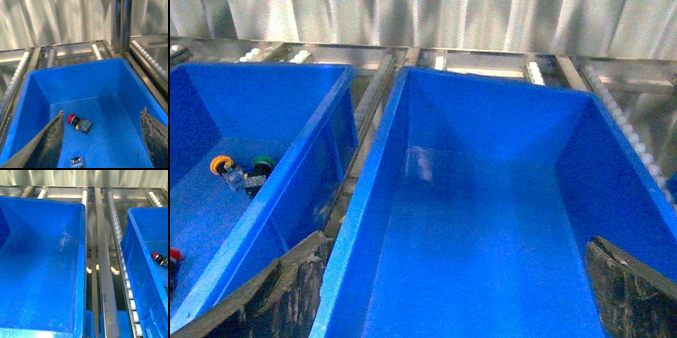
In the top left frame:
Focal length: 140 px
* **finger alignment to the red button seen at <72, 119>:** left: 71 mm; down: 265 mm
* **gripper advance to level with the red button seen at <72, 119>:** 275 mm
